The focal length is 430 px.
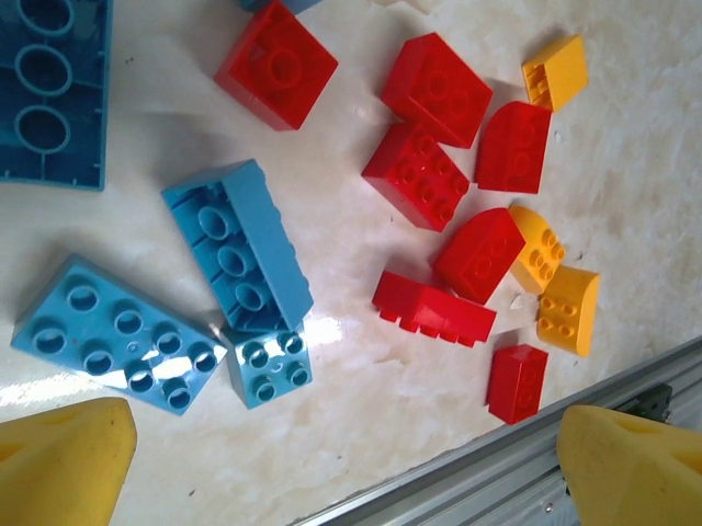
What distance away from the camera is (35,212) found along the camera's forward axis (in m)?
0.142

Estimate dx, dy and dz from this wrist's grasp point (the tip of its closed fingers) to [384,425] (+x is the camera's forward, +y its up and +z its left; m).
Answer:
(0.164, -0.061, -0.024)

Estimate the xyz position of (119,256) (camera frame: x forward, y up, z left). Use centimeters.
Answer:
(15.9, 0.4, 8.3)

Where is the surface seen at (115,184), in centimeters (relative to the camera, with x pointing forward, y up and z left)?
(15.3, 2.9, 8.2)

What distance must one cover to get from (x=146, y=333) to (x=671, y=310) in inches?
21.02

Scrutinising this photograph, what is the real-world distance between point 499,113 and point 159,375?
0.211m

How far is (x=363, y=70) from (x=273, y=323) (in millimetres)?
122

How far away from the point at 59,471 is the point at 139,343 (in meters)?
0.084

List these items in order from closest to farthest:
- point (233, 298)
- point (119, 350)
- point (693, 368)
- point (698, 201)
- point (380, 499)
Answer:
point (119, 350), point (233, 298), point (380, 499), point (698, 201), point (693, 368)

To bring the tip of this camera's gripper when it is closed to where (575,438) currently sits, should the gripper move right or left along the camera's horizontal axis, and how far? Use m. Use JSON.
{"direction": "right", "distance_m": 0.047}

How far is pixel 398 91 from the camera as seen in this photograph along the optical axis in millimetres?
192

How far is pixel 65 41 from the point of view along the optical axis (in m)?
0.124

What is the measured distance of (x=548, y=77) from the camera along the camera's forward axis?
247mm

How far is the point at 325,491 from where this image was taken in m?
0.243

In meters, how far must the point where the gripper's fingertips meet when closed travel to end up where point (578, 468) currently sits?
0.048

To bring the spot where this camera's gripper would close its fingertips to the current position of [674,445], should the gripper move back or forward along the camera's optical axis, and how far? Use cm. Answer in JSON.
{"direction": "back", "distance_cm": 2.2}

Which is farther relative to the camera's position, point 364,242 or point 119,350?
point 364,242

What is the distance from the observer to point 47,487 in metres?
0.069

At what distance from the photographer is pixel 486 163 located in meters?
0.243

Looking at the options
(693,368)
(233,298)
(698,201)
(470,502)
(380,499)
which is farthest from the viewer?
(693,368)

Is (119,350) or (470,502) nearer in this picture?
(119,350)

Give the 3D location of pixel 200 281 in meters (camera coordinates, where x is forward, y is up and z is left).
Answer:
(0.178, -0.006, 0.059)

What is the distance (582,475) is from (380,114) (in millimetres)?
171

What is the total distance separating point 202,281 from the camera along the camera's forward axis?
0.178 metres

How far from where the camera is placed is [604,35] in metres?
0.292

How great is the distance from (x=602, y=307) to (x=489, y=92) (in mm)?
260

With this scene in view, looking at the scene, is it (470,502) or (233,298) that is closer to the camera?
(233,298)
